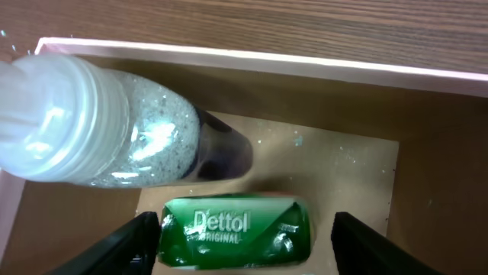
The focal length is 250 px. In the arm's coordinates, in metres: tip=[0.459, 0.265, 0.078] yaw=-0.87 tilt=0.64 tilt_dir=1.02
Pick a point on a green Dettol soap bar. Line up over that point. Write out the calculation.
Green Dettol soap bar: pixel (237, 228)
Where the gripper would land: (241, 227)
Offset right in the picture ≈ 0.001 m
Offset up in the picture ≈ 0.001 m
Picture right, in the arm's axes = (cos(yaw), sin(yaw)) = (cos(-0.87), sin(-0.87)) = (0.645, -0.764)
Picture up, in the arm's axes = (-sin(yaw), cos(yaw)) = (0.764, 0.645)
Move = offset right * picture right + offset up * picture up = 0.001 * (0.645, -0.764) + 0.001 * (0.764, 0.645) = (0.001, 0.000) m
Goal = tip + move = (0.459, 0.265) + (0.001, 0.000) = (0.460, 0.265) m
Length of the move = sqrt(0.001^2 + 0.000^2) = 0.001 m
Lined up already (within 0.02 m)? 0.001 < 0.02, so yes
